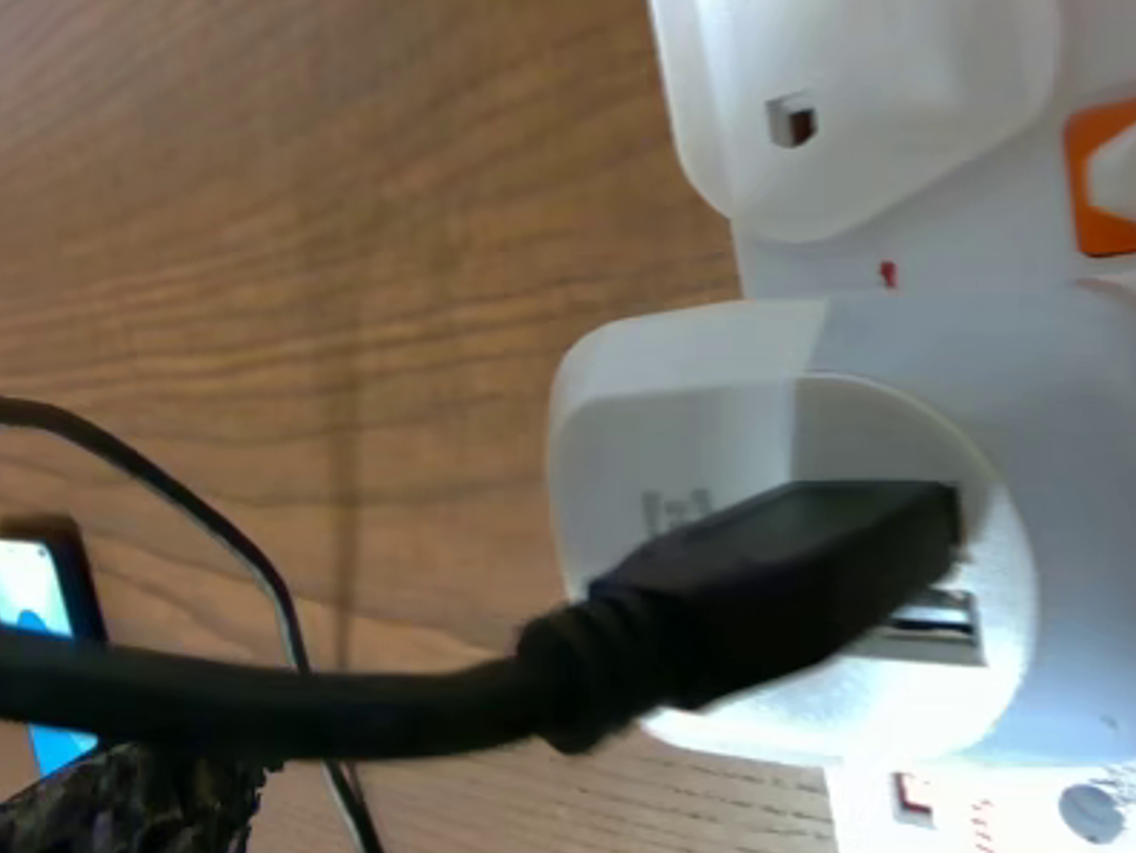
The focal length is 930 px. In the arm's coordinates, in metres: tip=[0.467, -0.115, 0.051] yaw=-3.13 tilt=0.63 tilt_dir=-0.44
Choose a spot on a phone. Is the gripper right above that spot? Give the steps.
Phone: pixel (35, 559)
Where the gripper would land: (703, 715)
Error right in the image ~ -0.308 m
Error up in the image ~ -0.061 m (as if seen from straight overhead; perspective puts the point's pixel above the landing spot)
Image right, in the arm's axes = (cos(yaw), sin(yaw)) = (cos(-3.13), sin(-3.13)) = (-1.000, -0.012)
Image up, in the arm's axes = (-sin(yaw), cos(yaw)) = (0.012, -1.000)
Move = error right * image right + error up * image up = -0.308 * (-1.000, -0.012) + (-0.061) * (0.012, -1.000) = (0.307, 0.065) m
New position = tip + move = (0.467, -0.115) + (0.307, 0.065) = (0.774, -0.050) m
Distance to move = sqrt(0.307**2 + 0.065**2) = 0.314 m
Lined up (within 0.02 m)? 0.314 >= 0.02, so no
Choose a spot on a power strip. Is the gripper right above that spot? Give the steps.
Power strip: pixel (994, 72)
Where the gripper would land: (703, 715)
Error right in the image ~ 0.020 m
Error up in the image ~ 0.068 m
Image right, in the arm's axes = (cos(yaw), sin(yaw)) = (cos(-3.13), sin(-3.13)) = (-1.000, -0.012)
Image up, in the arm's axes = (-sin(yaw), cos(yaw)) = (0.012, -1.000)
Move = error right * image right + error up * image up = 0.020 * (-1.000, -0.012) + 0.068 * (0.012, -1.000) = (-0.019, -0.068) m
New position = tip + move = (0.467, -0.115) + (-0.019, -0.068) = (0.448, -0.183) m
Distance to move = sqrt((-0.019)**2 + (-0.068)**2) = 0.071 m
Lined up (within 0.02 m)? 0.071 >= 0.02, so no
